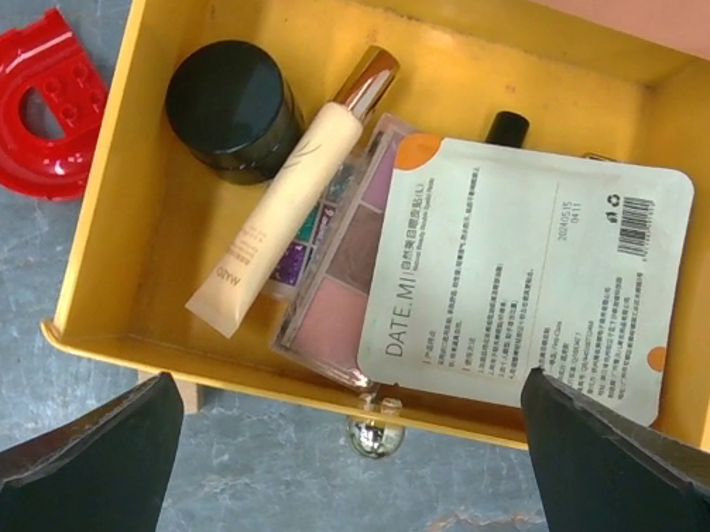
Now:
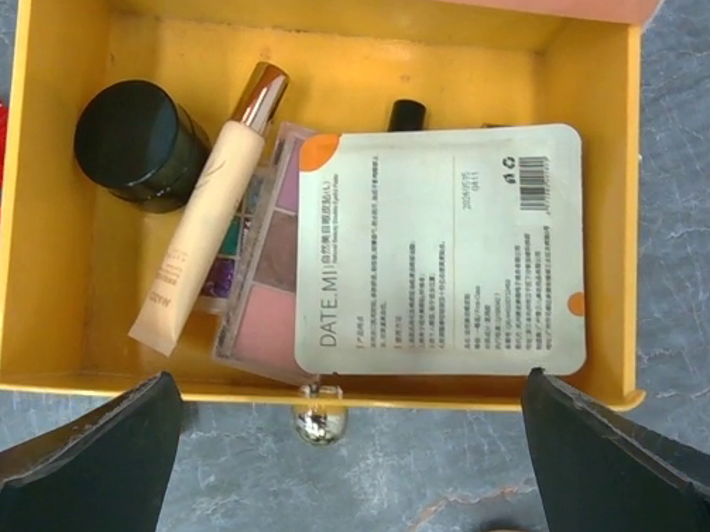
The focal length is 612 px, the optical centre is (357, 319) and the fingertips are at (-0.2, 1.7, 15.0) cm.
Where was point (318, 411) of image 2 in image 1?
[375, 423]
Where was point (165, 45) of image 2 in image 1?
[270, 7]
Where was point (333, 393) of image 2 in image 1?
[394, 407]
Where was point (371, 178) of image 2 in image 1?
[469, 190]
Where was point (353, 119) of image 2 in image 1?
[451, 121]
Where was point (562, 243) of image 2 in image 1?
[653, 293]
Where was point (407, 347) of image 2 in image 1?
[475, 372]
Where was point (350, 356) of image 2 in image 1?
[415, 370]
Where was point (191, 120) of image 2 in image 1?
[291, 95]
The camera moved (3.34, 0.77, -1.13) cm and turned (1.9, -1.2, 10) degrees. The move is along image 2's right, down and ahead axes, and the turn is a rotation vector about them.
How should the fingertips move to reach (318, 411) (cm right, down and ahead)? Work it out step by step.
In image 1: (375, 423)
Lens distortion: small
Without the rotation = (375, 423) rotated by (-1.9, 1.2, -10) degrees = (408, 438)
Shift in x = 408 - 318 = 90 px
Pixels from centre = 408 - 357 = 51 px
Depth = (focal length · move right - pixels from centre · move ahead) / shift = (612 · 3.34 - 51 · (-1.13)) / 90 = (2044.08 - (-57.63)) / 90 = 2101.71 / 90 = 23.4 cm
Right of the camera = (x - centre x) · depth / focal length = (318 - 357) · 23.4 / 612 = -1.5 cm
Down from the camera = (y - centre y) · depth / focal length = (411 - 319) · 23.4 / 612 = 3.5 cm
Offset = (right, down, depth) - fingertips = (-1.5, 3.5, 23.4) - (-0.2, 1.7, 15.0) = (-1.3, 1.8, 8.4) cm
Between the fingers? no
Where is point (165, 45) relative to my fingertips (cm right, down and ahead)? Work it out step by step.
In image 1: (270, 7)
Lens distortion: small
Without the rotation = (270, 7) rotated by (-1.9, 1.2, -10) degrees = (234, 51)
Shift in x = 234 - 165 = 69 px
Pixels from centre = 234 - 357 = -123 px
Depth = (focal length · move right - pixels from centre · move ahead) / shift = (612 · 3.34 - (-123) · (-1.13)) / 69 = (2044.08 - 138.99) / 69 = 1905.09 / 69 = 27.6 cm
Right of the camera = (x - centre x) · depth / focal length = (165 - 357) · 27.6 / 612 = -8.7 cm
Down from the camera = (y - centre y) · depth / focal length = (45 - 319) · 27.6 / 612 = -12.4 cm
Offset = (right, down, depth) - fingertips = (-8.7, -12.4, 27.6) - (-0.2, 1.7, 15.0) = (-8.5, -14.1, 12.6) cm
Between the fingers? no
